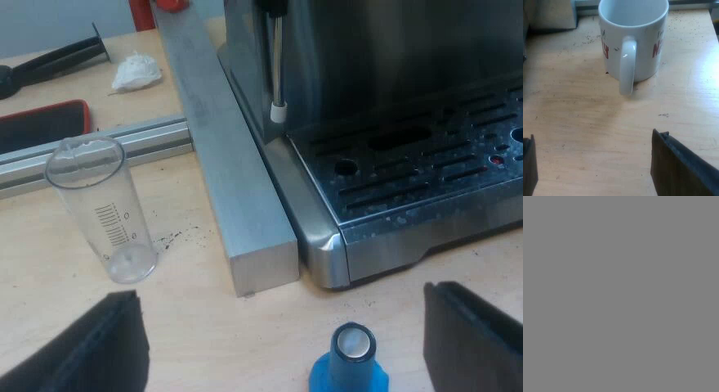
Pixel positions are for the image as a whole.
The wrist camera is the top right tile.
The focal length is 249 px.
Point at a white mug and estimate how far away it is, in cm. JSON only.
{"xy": [633, 36], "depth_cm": 27.9}
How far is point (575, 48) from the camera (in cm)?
40.4
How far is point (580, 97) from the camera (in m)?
0.345
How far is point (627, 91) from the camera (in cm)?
29.8
